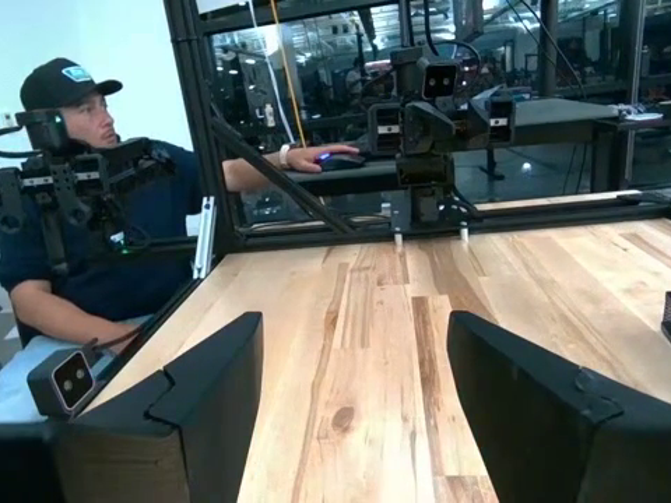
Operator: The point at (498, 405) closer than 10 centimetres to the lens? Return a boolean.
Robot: True
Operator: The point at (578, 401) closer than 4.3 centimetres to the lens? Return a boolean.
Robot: False
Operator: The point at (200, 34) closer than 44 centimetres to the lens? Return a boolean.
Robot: False
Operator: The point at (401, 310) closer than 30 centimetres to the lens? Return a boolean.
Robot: False
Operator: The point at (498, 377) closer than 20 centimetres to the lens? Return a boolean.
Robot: True
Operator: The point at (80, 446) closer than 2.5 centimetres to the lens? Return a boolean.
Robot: False
